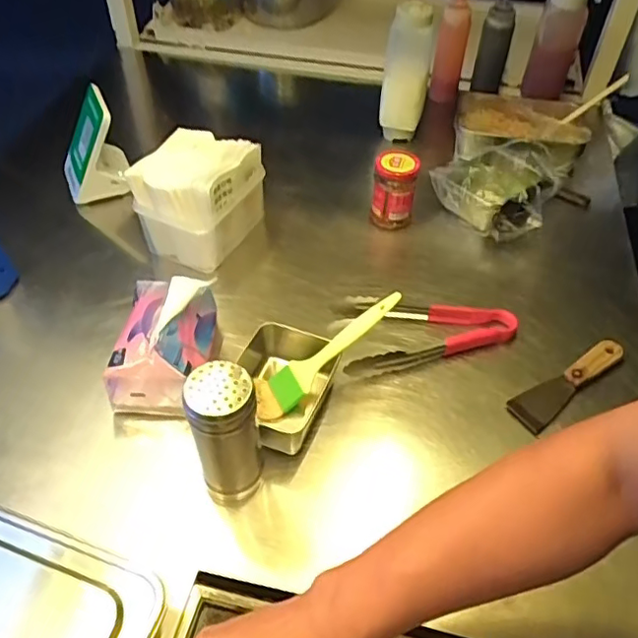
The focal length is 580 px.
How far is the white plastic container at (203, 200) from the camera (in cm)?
82.9
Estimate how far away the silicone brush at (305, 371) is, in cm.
66.7
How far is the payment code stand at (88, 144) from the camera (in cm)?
89.8
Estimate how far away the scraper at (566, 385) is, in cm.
69.5
